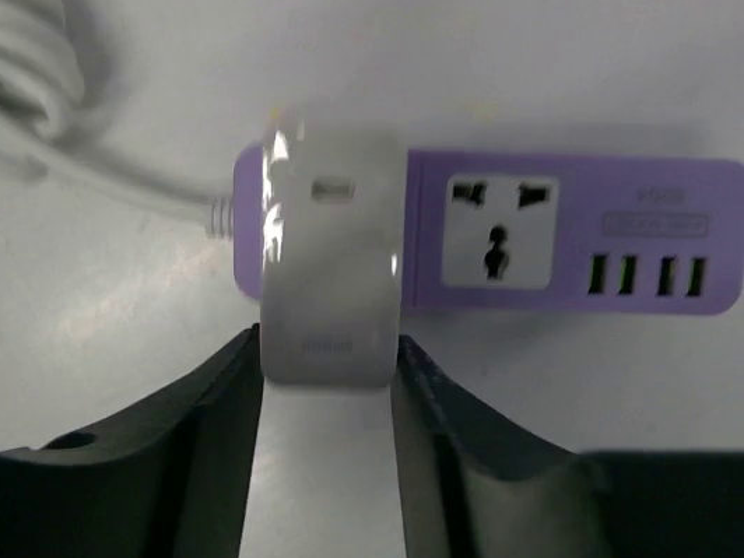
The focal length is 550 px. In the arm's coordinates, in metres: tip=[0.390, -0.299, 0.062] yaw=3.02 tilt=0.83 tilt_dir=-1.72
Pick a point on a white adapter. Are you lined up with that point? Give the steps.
White adapter: pixel (332, 181)
Where the gripper would land if lowered vertically: (328, 344)
Error right in the image ≈ 0.001 m
Error up in the image ≈ 0.039 m
Image right, in the arm's axes = (cos(yaw), sin(yaw)) = (cos(3.02), sin(3.02)) = (-0.993, 0.121)
Image up, in the arm's axes = (-sin(yaw), cos(yaw)) = (-0.121, -0.993)
Move = error right · image right + error up · image up = 0.001 · (-0.993, 0.121) + 0.039 · (-0.121, -0.993) = (-0.006, -0.039) m
Target = tip + move = (0.390, -0.299) + (-0.006, -0.039) = (0.384, -0.338) m
Length of the move = √((-0.006)² + (-0.039)²) = 0.039 m
Lined up (within 0.02 m)? 0.039 ≥ 0.02, so no
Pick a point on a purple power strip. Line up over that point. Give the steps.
Purple power strip: pixel (649, 234)
Where the gripper would land if lowered vertically: (328, 344)
Error right in the image ≈ 0.099 m
Error up in the image ≈ 0.032 m
Image right, in the arm's axes = (cos(yaw), sin(yaw)) = (cos(3.02), sin(3.02)) = (-0.993, 0.121)
Image up, in the arm's axes = (-sin(yaw), cos(yaw)) = (-0.121, -0.993)
Move = error right · image right + error up · image up = 0.099 · (-0.993, 0.121) + 0.032 · (-0.121, -0.993) = (-0.102, -0.020) m
Target = tip + move = (0.390, -0.299) + (-0.102, -0.020) = (0.288, -0.319) m
Length of the move = √((-0.102)² + (-0.020)²) = 0.104 m
Lined up already (within 0.02 m)? 0.104 ≥ 0.02, so no
